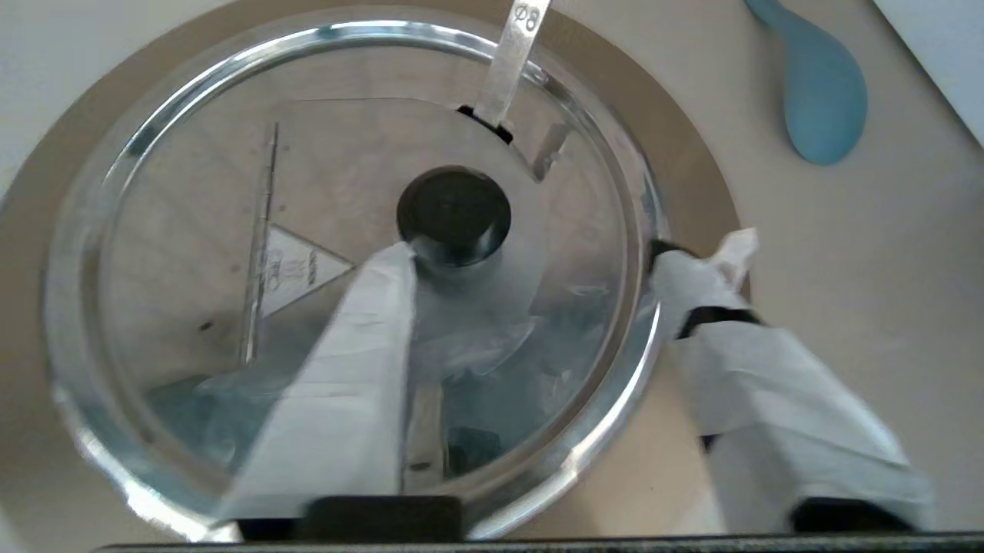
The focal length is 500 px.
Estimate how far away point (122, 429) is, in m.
0.170
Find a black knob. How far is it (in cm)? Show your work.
Pixel: (453, 216)
Edges: (409, 184), (501, 244)
Size in the image = sqrt((501 - 409)^2 + (244 - 184)^2) = 110 px
Physical size: about 4.4 cm
Distance = focal length * physical size / size in the image = 500 * 4.4 / 110 = 20.0 cm
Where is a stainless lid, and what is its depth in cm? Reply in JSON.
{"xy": [191, 230], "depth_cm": 20.6}
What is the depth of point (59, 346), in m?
0.180
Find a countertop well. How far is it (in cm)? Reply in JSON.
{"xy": [693, 183], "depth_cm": 23.3}
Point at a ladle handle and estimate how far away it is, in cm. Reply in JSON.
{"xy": [513, 61], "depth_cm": 21.6}
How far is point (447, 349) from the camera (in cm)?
19.3
